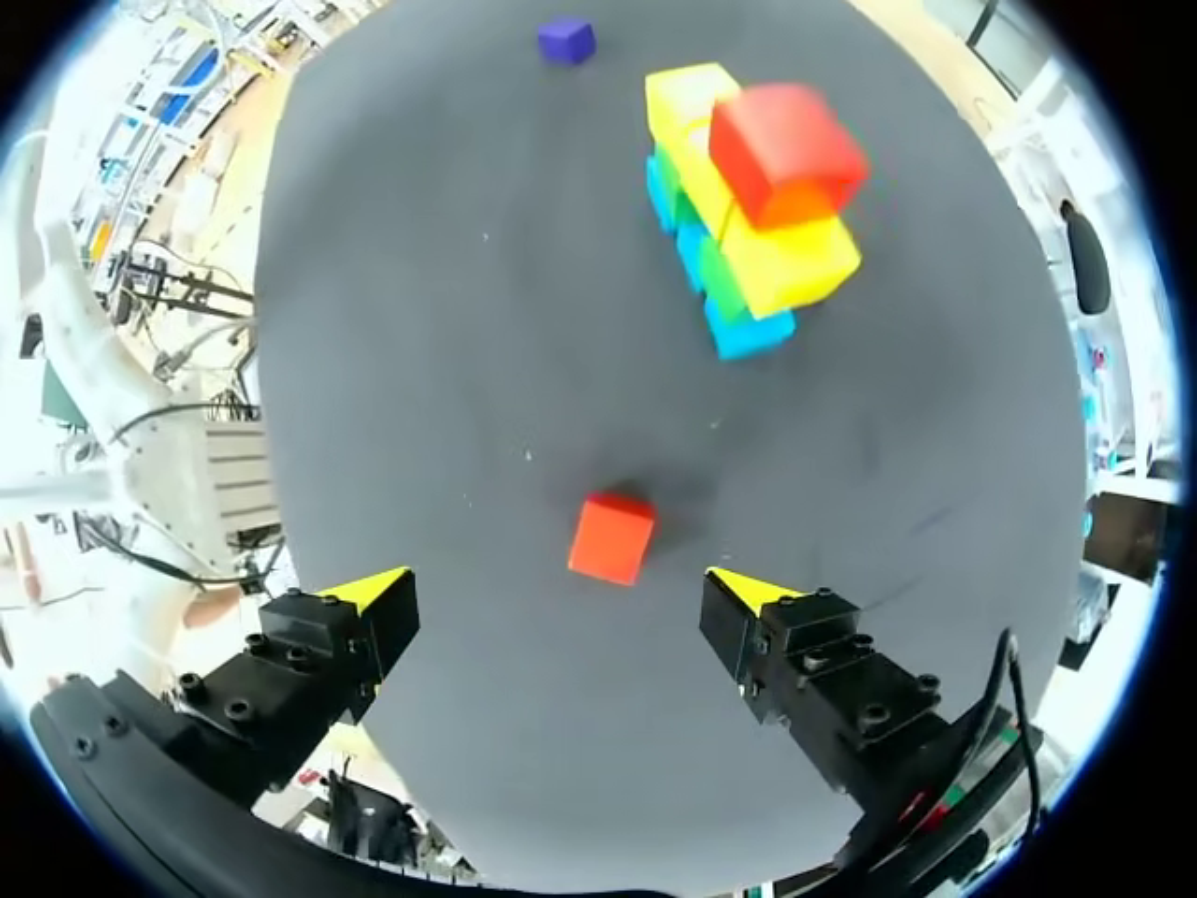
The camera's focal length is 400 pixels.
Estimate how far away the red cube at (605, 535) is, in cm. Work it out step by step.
Real size ≈ 2.8 cm
Opposite edges: (579, 528), (645, 547)
Size in pixels = √((645 − 579)² + (547 − 528)²) = 69 px
Distance from the camera = focal length × real size ÷ size in pixels = 400 × 2.8 ÷ 69 = 16.2 cm
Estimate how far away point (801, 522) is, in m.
0.17
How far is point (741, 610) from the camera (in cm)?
7.8
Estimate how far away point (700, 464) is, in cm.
17.9
